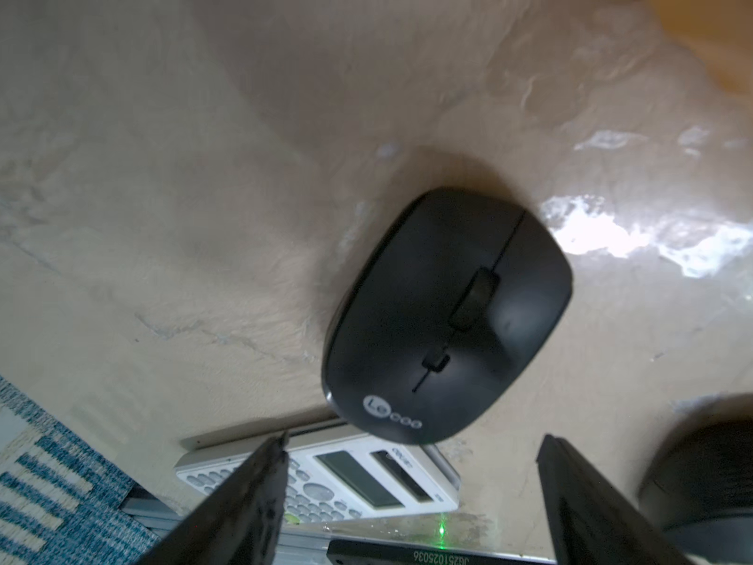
Say the move that gets the fingers lined up with the white calculator. 3.4 centimeters to the left, then 7.6 centimeters down
Q: in the end effector's frame, how should the end effector translate to align with the side black mouse? 0.8 centimeters to the right, then 4.1 centimeters up
How deep is the white calculator relative to the fingertips, in the gripper's pointing direction? 4.2 centimeters
How far ahead along the tool axis is the side black mouse from the TCP? 1.1 centimeters
